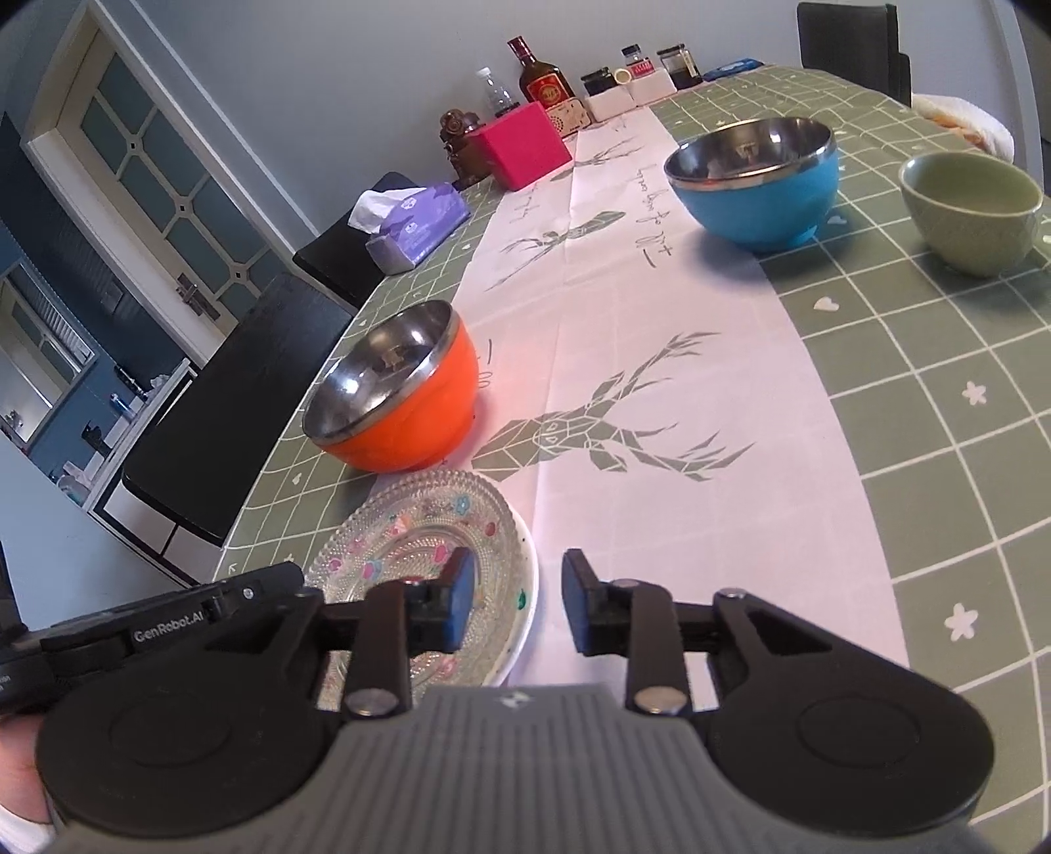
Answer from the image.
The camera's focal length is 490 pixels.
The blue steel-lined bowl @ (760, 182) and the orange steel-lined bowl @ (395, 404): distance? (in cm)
~24.7 cm
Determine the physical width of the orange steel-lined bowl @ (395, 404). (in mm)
~109 mm
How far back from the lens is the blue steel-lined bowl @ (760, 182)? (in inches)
~9.1 in
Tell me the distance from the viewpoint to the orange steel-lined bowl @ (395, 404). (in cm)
~26.4 cm
